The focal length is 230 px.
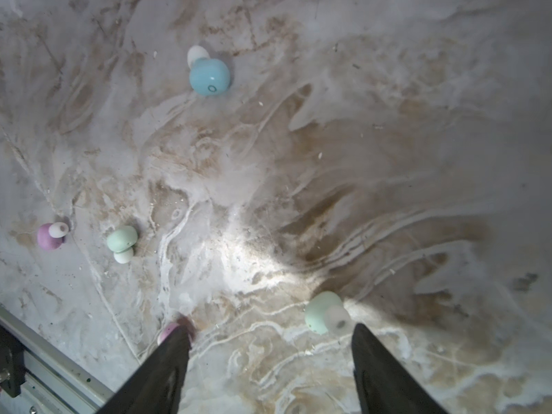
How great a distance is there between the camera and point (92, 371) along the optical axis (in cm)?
21.6

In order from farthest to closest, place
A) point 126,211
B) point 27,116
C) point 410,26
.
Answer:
point 27,116 > point 126,211 > point 410,26

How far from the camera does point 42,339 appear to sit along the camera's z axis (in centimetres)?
24.1

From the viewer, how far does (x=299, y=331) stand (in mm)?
134

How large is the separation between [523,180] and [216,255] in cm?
14.9

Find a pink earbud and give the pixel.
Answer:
(164, 335)

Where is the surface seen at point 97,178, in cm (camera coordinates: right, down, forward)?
(-13.5, -2.0, 17.2)

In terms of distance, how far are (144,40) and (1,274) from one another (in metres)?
0.302

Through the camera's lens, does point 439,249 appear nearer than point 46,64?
Yes

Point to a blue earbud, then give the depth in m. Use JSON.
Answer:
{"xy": [210, 77], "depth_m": 0.114}

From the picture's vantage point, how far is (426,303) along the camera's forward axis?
10.9 cm

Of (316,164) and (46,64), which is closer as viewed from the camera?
(316,164)

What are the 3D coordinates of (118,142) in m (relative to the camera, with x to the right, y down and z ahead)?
(-0.111, -0.042, 0.159)

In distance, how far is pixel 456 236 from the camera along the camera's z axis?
101mm

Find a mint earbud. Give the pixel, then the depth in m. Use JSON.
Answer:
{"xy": [323, 316], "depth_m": 0.115}

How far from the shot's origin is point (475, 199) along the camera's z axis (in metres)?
0.097

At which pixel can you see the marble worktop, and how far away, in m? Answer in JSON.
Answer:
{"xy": [445, 179], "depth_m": 0.099}

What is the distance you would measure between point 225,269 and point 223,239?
1.8 centimetres

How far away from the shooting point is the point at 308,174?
0.388 ft

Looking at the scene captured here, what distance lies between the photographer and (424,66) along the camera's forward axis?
9.5cm
